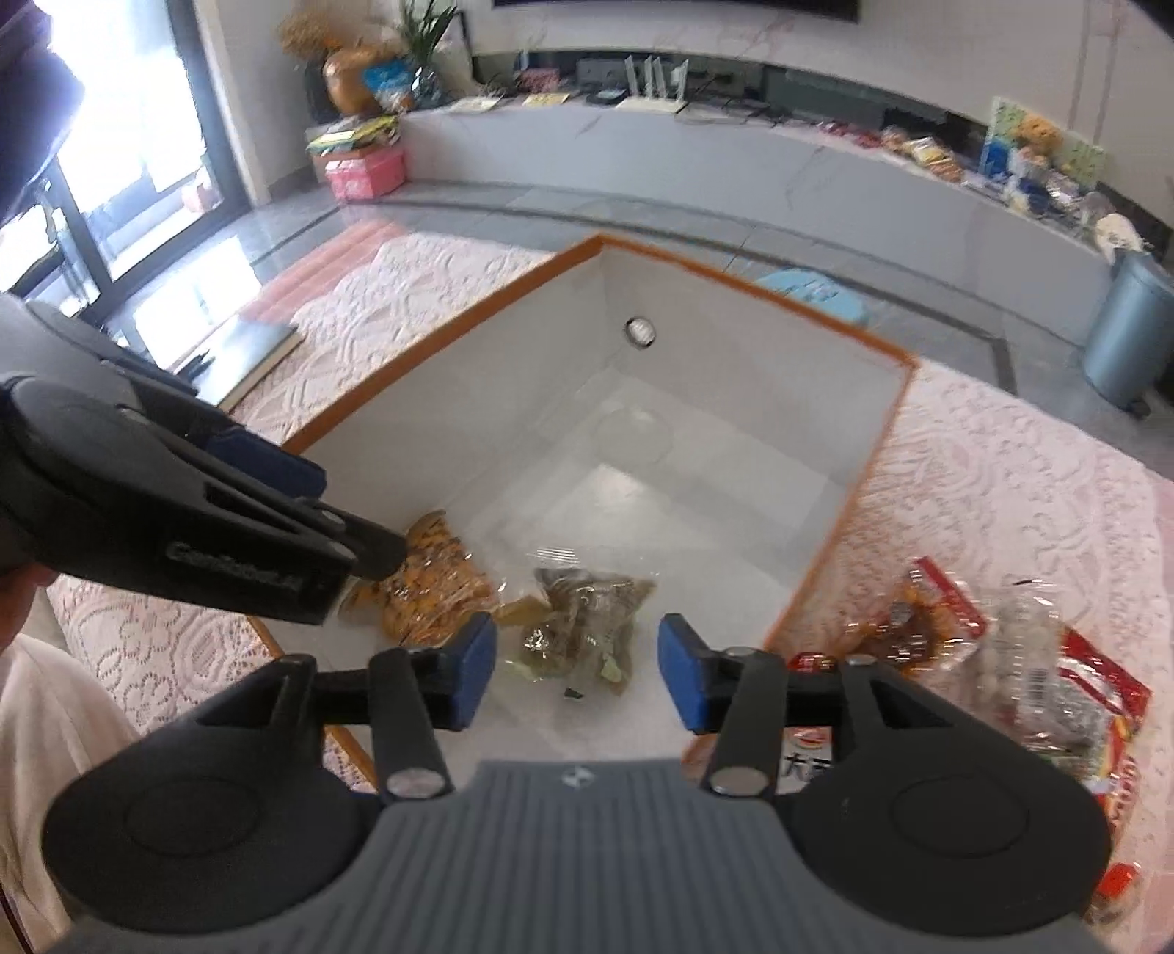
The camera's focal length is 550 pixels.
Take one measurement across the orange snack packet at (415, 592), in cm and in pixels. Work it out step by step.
True span ≈ 6.6 cm
Endpoints: (376, 621), (471, 553)
Span in the image = sqrt((471 - 376)^2 + (621 - 553)^2) = 117 px
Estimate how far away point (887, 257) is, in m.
1.303
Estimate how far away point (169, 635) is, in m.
0.294
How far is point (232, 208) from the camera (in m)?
2.043
